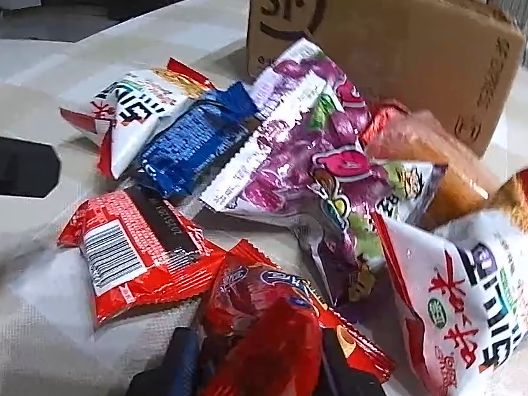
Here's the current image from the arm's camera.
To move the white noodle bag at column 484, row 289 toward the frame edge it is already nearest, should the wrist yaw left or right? left
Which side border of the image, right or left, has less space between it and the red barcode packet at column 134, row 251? left
